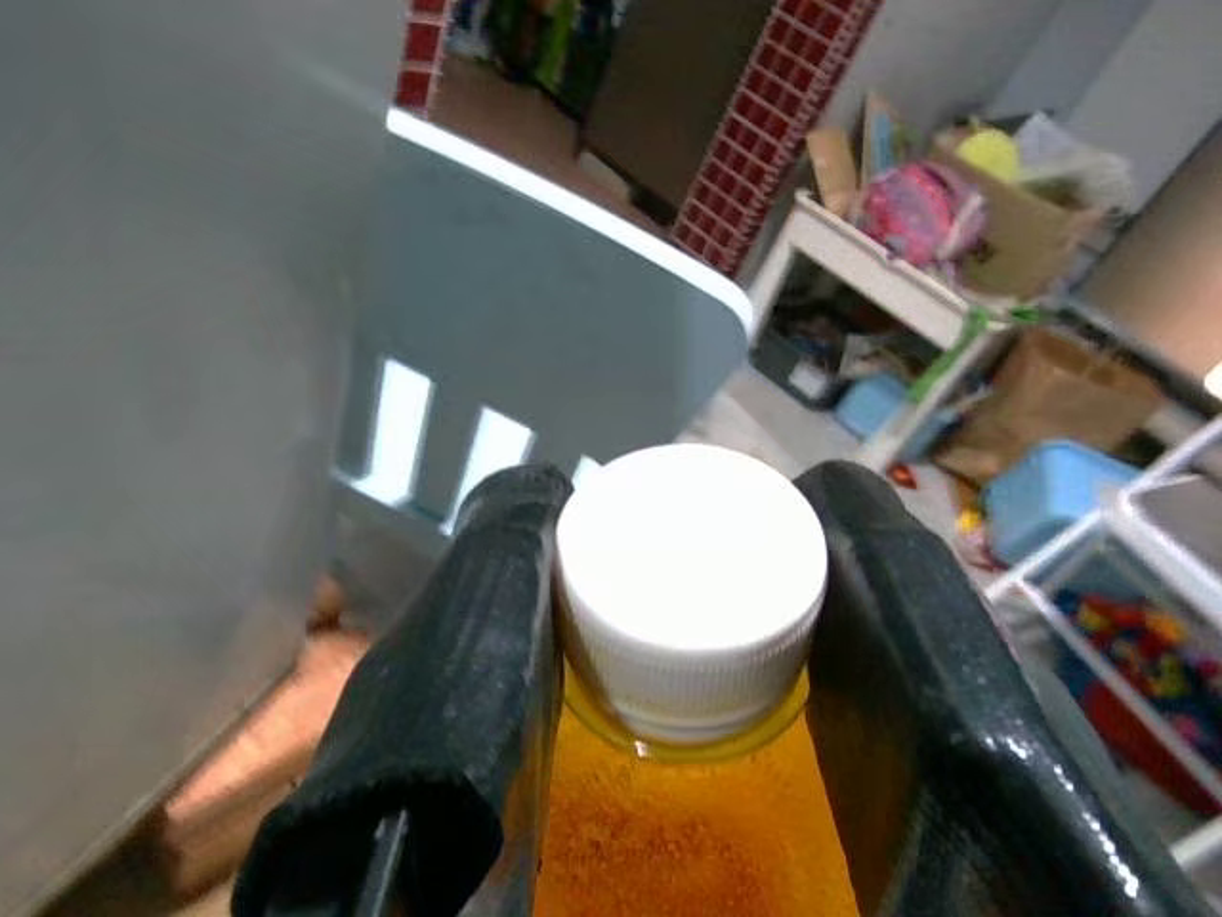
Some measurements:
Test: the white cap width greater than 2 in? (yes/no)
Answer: no
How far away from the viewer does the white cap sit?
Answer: 3.1 in
